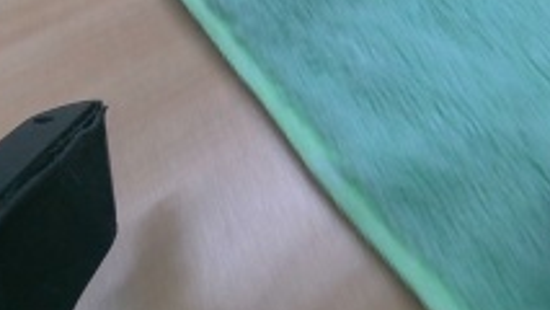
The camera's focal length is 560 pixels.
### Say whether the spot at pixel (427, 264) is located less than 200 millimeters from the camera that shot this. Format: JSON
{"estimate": true}

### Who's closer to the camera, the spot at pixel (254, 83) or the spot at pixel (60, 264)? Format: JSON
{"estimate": "spot at pixel (60, 264)"}

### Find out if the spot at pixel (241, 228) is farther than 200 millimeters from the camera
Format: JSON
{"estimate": false}

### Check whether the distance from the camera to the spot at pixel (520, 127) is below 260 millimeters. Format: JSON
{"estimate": true}

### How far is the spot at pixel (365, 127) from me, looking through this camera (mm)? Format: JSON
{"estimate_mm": 125}

